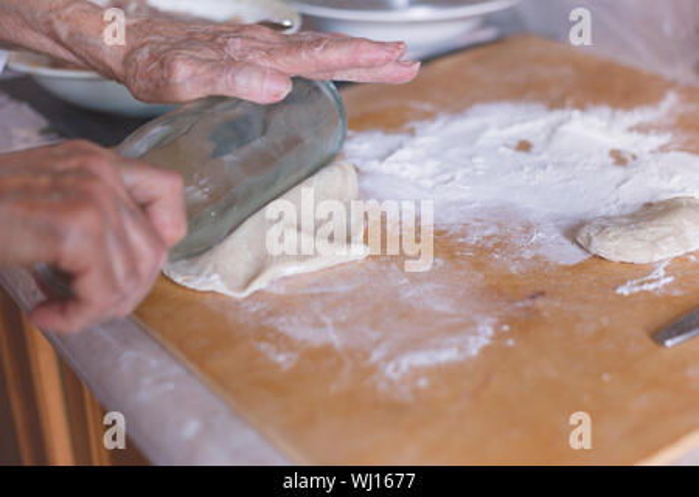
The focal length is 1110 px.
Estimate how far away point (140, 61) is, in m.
0.67
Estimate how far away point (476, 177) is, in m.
0.73
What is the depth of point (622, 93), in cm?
84.6
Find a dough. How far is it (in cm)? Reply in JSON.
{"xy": [253, 253], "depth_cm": 63.3}
